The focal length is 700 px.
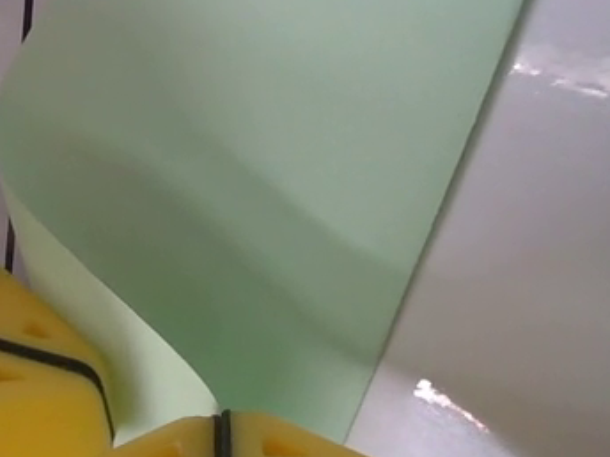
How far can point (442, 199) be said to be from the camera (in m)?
0.102

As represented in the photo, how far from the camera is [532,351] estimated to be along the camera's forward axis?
0.320ft

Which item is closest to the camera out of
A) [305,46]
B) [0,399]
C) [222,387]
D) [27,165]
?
[0,399]

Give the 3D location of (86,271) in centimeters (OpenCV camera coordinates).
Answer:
(-4.8, 1.0, 15.0)

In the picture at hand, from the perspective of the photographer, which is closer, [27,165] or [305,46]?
[305,46]

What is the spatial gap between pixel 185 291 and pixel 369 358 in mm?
42

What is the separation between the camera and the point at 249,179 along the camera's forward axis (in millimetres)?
123

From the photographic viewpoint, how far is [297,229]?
0.388 ft

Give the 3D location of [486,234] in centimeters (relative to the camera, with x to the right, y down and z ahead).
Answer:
(2.4, 0.1, 9.9)

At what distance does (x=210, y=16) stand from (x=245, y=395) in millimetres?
70

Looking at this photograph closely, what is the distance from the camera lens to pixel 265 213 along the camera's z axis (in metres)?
0.122

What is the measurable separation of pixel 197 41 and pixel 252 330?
0.176 feet

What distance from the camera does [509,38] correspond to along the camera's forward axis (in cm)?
9.3

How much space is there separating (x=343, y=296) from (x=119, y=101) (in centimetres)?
6.4

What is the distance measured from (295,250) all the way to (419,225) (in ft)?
0.078

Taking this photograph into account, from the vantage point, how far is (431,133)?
0.101 meters

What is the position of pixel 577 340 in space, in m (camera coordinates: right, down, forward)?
(0.034, 0.014, 0.094)

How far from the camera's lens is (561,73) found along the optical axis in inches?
3.53

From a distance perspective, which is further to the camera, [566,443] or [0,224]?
[0,224]

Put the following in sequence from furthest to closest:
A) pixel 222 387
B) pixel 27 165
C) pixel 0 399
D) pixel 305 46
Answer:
pixel 27 165 > pixel 222 387 > pixel 305 46 > pixel 0 399

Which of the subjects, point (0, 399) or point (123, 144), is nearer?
point (0, 399)

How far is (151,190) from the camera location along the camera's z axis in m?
0.140

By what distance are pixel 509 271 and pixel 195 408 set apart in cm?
6.3
